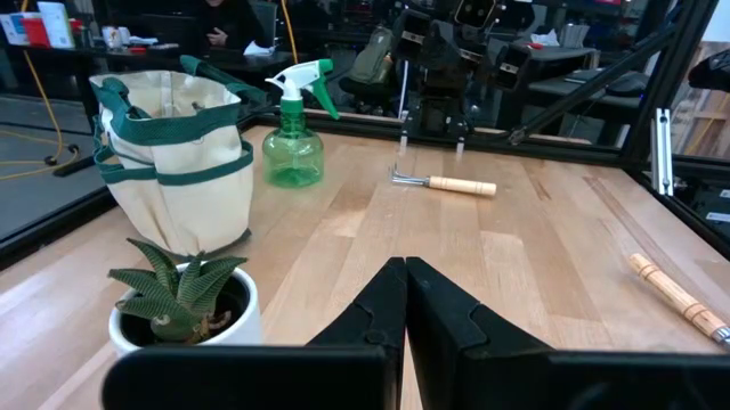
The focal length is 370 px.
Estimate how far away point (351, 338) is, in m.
0.06
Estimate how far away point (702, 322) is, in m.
0.33
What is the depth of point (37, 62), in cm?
290.3
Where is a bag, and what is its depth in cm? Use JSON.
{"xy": [173, 155], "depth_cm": 25.9}
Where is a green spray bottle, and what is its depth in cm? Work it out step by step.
Location: (292, 142)
Edges: (297, 186), (304, 62)
Span in pixels = √((304 − 297)² + (186 − 62)²) = 124 px
True span ≈ 16.5 cm
Depth = focal length × true span / span in pixels = 370 × 16.5 / 124 = 49.2 cm
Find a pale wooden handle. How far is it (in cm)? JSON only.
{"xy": [449, 183], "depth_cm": 54.5}
